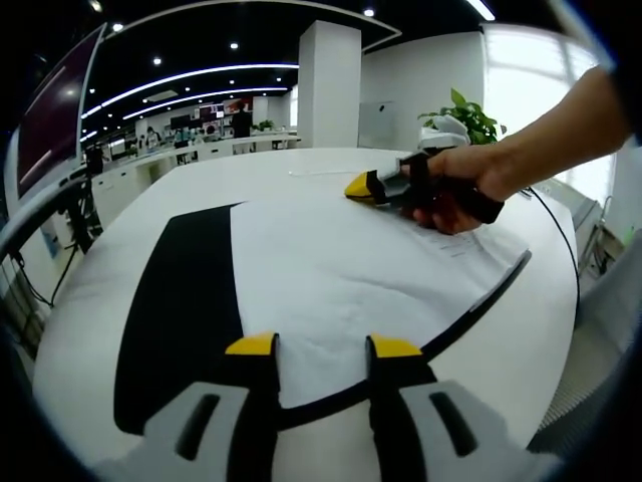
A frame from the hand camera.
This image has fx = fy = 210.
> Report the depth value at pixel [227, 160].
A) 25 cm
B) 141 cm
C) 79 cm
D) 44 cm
C)
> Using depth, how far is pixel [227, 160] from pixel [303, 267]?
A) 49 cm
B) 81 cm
B)
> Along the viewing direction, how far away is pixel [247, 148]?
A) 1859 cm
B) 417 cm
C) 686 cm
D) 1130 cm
B)
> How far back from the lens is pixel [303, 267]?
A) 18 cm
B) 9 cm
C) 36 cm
A)
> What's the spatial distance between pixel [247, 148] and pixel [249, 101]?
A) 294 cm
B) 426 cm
A)
